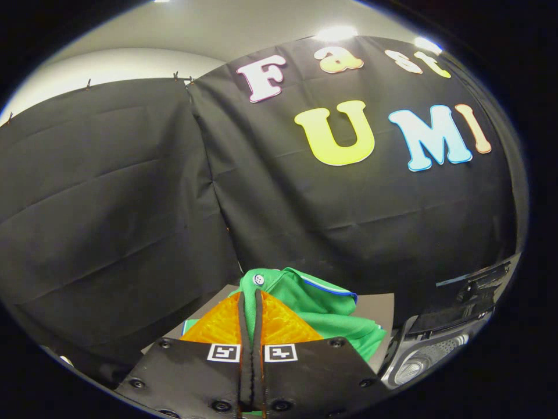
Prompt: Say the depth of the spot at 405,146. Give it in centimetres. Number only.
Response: 63.3

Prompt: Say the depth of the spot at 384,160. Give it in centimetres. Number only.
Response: 68.9

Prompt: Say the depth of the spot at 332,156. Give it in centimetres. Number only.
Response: 76.8

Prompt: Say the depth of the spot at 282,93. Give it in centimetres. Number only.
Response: 75.0

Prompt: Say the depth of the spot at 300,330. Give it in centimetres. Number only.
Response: 8.4

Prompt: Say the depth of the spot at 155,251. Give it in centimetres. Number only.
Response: 58.3

